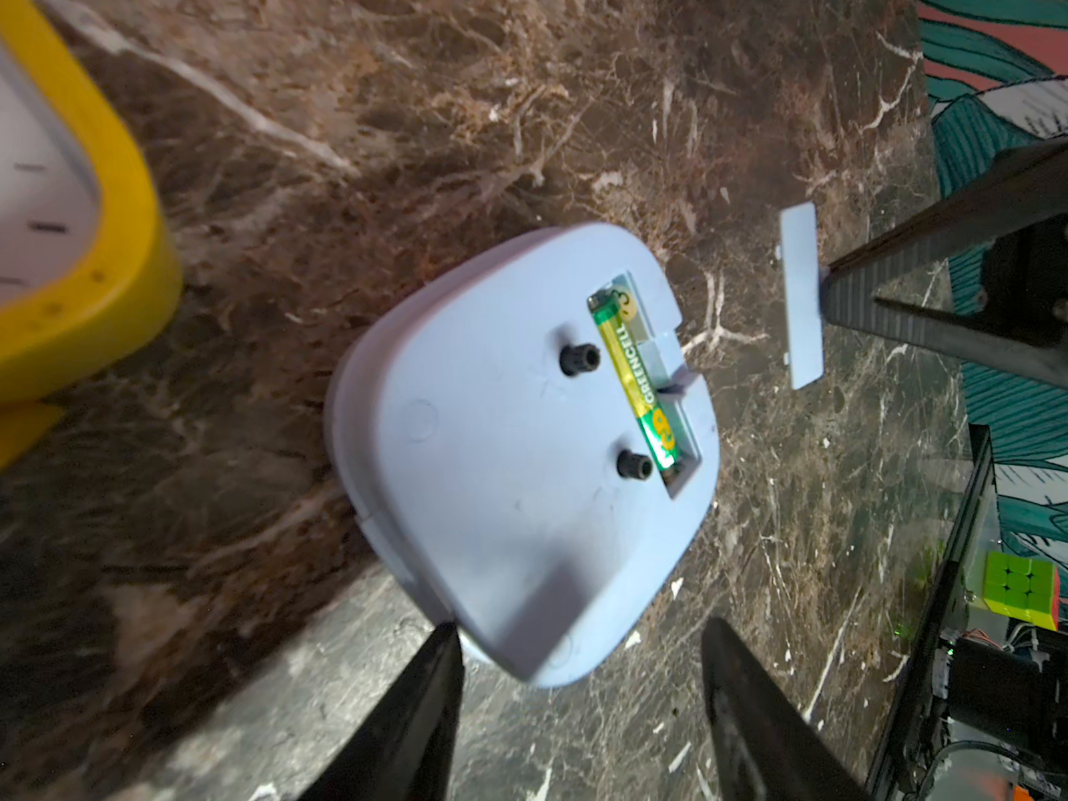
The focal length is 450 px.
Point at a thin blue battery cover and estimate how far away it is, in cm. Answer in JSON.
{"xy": [802, 297], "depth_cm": 15.3}
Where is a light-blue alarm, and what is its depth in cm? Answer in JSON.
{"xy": [489, 484], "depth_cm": 8.9}
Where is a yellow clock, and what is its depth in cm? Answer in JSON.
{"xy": [89, 277], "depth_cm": 5.3}
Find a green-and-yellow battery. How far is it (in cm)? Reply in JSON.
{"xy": [637, 382], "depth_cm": 11.9}
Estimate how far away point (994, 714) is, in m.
0.35
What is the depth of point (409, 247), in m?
0.12
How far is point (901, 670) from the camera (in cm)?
36.5
